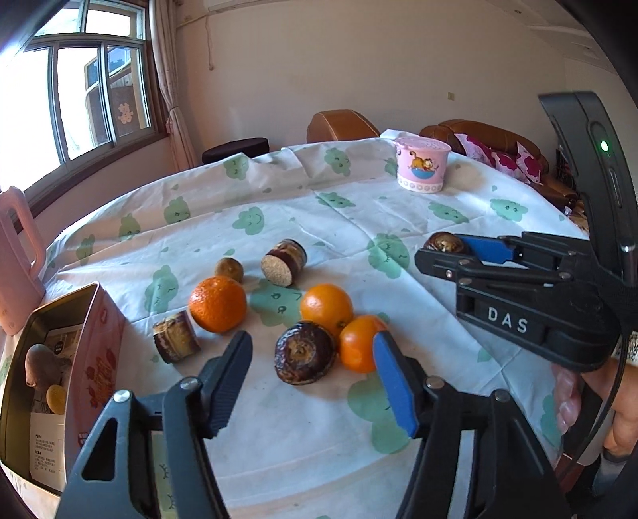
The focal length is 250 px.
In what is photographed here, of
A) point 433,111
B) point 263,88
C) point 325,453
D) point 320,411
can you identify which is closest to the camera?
point 325,453

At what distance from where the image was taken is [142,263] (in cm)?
26.0

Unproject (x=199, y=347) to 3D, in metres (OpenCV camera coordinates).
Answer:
(-0.083, 0.054, 0.160)

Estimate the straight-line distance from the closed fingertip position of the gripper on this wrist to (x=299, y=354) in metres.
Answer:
0.018

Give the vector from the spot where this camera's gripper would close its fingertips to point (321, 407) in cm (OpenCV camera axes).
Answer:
(0.6, 4.7, 0.2)

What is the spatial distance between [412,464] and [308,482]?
0.191 feet

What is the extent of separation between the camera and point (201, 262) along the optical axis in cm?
25.3

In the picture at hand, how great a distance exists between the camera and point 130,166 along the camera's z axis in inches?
49.81

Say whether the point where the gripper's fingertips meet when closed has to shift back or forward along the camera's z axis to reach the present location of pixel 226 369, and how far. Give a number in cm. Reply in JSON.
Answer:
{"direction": "back", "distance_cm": 4.7}

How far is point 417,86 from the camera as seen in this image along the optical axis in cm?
182.1

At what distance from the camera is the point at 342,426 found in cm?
12.1

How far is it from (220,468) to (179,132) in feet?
7.953

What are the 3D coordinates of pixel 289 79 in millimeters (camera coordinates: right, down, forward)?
(-215, -1858, 1788)

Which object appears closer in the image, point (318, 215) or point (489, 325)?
point (489, 325)

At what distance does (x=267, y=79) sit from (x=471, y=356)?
8.446 feet

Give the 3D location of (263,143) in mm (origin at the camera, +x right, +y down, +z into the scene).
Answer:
(-407, -1081, 1802)

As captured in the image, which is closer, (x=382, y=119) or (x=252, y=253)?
(x=252, y=253)

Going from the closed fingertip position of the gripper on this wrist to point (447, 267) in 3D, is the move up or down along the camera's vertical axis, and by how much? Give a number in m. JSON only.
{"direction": "up", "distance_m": 0.038}

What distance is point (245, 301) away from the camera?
0.183 meters

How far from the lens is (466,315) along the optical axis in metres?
0.096

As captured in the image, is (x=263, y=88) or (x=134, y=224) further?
(x=263, y=88)

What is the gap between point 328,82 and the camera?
6.012 ft

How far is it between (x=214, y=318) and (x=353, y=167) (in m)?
0.361

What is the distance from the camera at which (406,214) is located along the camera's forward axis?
0.308 metres

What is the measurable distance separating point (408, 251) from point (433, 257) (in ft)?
0.309

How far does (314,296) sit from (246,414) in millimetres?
90

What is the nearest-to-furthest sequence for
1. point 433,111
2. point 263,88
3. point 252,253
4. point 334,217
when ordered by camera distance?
point 252,253 < point 334,217 < point 263,88 < point 433,111
